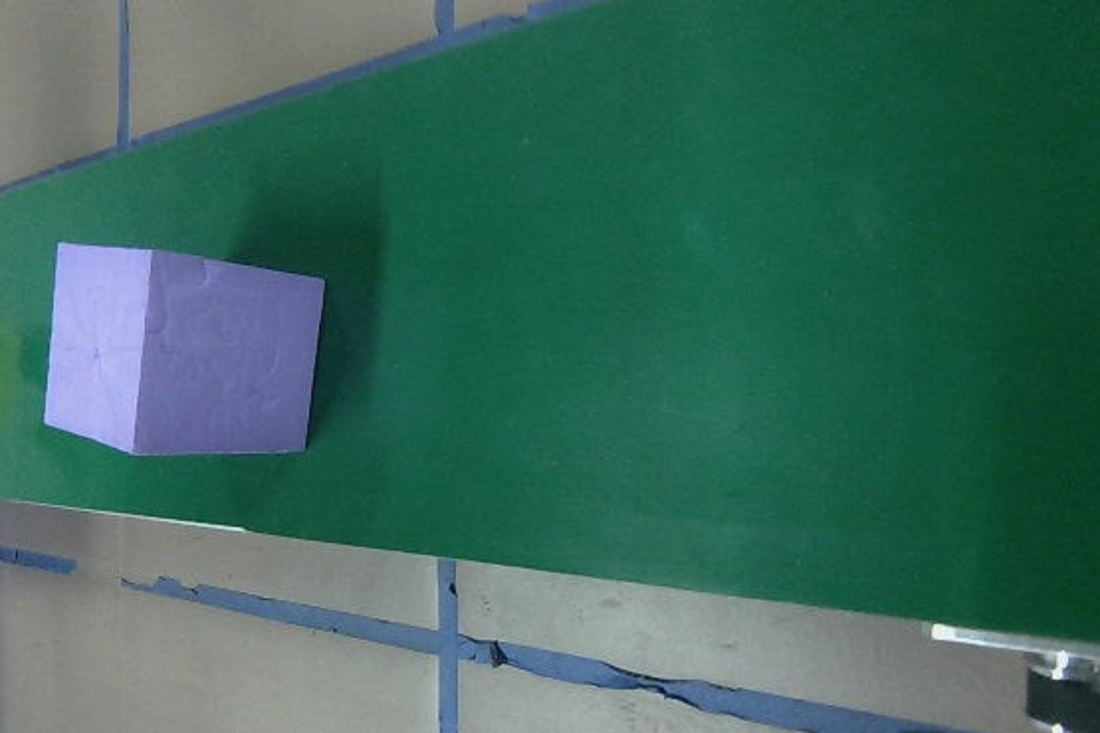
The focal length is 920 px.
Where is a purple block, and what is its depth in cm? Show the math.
Position in the image: (179, 347)
Edge pixels: (50, 345), (313, 364)
Span in the image = sqrt((313 - 50)^2 + (364 - 345)^2) = 264 px
Real span: about 8.1 cm
Distance = focal length * real span / span in the image = 920 * 8.1 / 264 = 28.2 cm
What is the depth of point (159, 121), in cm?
49.4
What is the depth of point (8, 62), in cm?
59.8
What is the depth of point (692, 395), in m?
0.22
